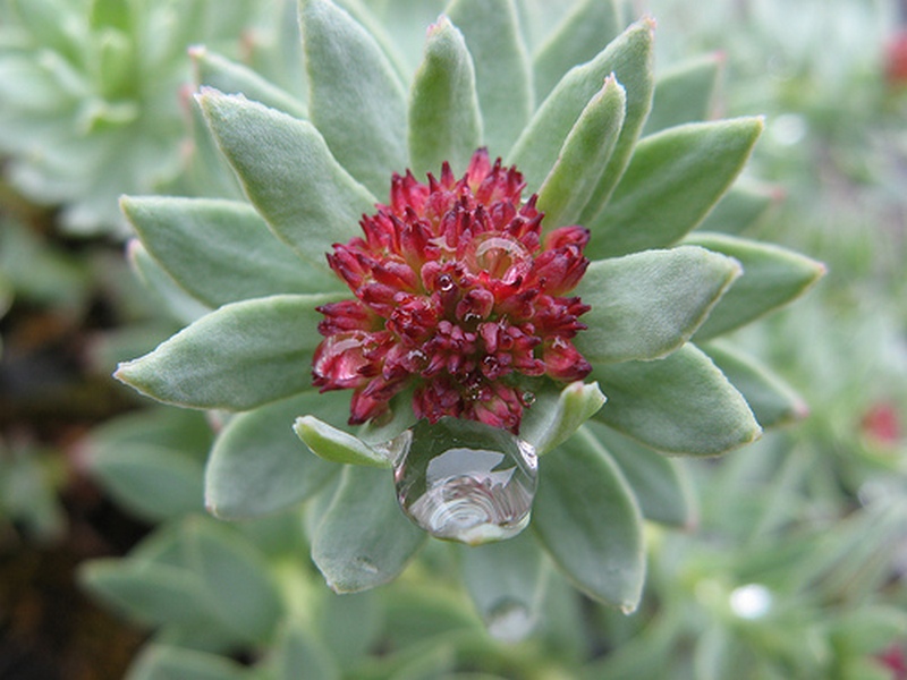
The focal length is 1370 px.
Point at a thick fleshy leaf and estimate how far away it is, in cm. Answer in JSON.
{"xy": [234, 356], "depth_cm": 8.3}
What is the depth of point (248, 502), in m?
0.088
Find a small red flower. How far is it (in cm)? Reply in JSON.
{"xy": [452, 300], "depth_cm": 8.0}
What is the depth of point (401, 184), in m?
0.085
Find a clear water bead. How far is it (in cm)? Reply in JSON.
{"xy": [465, 479], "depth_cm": 7.6}
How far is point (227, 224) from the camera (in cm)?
8.9
